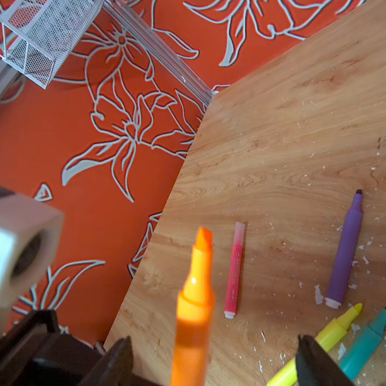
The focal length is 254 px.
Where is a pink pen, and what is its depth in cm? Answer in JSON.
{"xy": [234, 270], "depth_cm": 37.0}
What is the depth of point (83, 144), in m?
0.621
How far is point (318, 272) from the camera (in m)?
0.285
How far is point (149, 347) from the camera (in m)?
0.454
